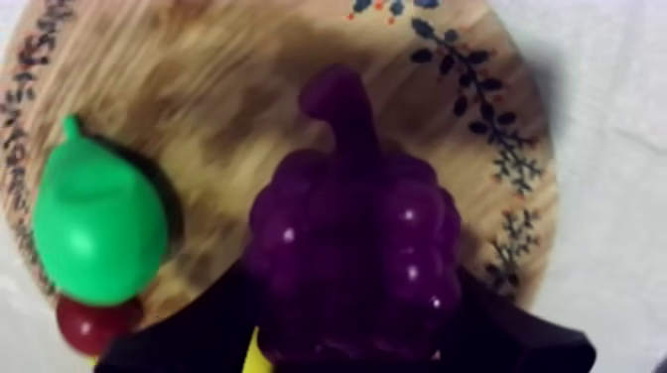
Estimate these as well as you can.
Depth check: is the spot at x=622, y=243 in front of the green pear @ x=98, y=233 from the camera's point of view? No.
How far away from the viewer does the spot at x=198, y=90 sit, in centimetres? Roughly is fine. That's 16 centimetres.
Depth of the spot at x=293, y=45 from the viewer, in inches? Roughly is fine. The spot at x=293, y=45 sits about 6 inches away.
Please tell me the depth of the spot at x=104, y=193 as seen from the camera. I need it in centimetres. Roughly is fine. 13 centimetres or so.
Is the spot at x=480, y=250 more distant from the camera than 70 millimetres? Yes.
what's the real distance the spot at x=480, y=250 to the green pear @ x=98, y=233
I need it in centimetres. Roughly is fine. I'd say 16 centimetres.
